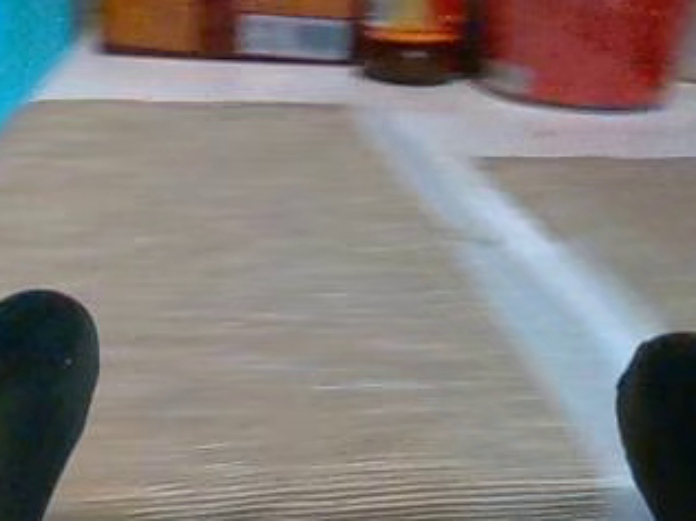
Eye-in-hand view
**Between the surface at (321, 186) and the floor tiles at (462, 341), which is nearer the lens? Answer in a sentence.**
This photo doesn't show any floor tiles.

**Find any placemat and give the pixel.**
(235, 301)

